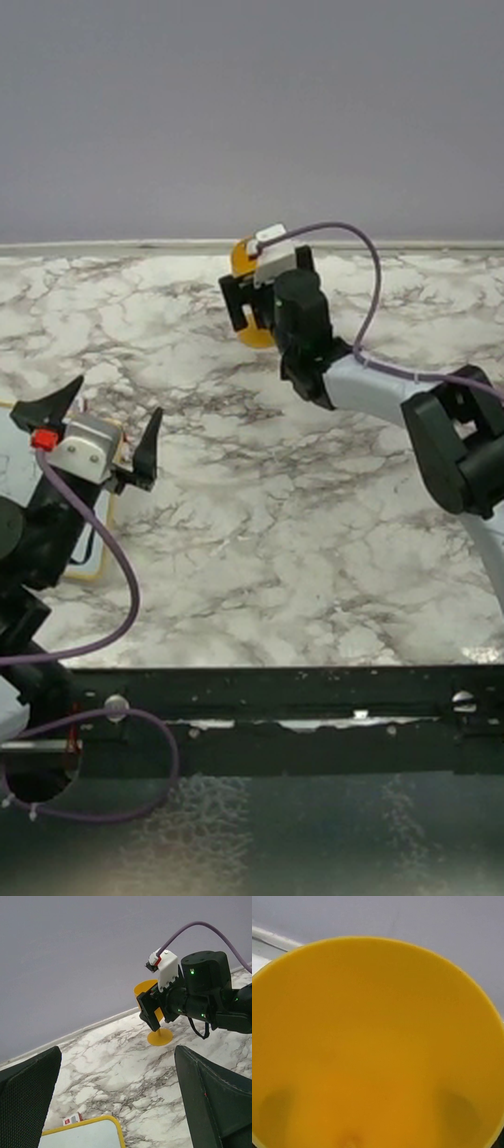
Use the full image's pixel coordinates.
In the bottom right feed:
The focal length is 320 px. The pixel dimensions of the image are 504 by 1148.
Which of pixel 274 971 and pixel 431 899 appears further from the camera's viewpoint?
pixel 431 899

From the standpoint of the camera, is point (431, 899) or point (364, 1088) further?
point (431, 899)

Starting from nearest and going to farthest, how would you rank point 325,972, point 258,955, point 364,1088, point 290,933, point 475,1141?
point 475,1141
point 325,972
point 364,1088
point 258,955
point 290,933

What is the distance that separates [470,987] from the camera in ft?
0.353

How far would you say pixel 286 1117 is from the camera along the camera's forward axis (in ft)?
0.412

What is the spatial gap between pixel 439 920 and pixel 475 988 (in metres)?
0.198

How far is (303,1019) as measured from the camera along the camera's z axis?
118 millimetres

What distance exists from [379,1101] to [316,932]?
24.5cm

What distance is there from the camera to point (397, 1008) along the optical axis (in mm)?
127

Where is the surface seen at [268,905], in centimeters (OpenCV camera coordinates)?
(-11.5, -12.1, 34.2)

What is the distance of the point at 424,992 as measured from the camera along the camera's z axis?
0.119 m

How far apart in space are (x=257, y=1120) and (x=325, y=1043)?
4.4cm

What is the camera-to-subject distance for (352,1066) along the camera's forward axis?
5.67 inches

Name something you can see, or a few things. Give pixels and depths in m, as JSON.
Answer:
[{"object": "bowl", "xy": [364, 1073], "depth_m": 0.147}]

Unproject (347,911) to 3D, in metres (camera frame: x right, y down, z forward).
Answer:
(-0.029, -0.106, 0.314)

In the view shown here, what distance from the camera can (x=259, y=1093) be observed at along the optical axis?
10.3 centimetres

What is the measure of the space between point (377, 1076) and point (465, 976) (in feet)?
0.207

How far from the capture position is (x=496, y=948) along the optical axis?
0.941 ft
